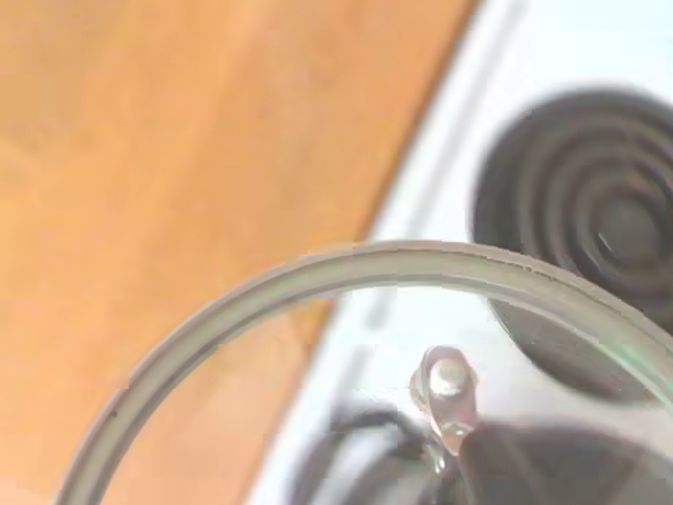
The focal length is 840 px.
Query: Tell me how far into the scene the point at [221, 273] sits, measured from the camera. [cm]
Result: Approximately 44.8 centimeters.
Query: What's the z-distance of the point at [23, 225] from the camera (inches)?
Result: Approximately 17.1 inches.
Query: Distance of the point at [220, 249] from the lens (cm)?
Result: Approximately 45.1 centimeters.
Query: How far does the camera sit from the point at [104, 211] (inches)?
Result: Approximately 17.4 inches.
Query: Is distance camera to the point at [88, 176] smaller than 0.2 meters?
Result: Nope.
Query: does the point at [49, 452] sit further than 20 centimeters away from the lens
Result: Yep.
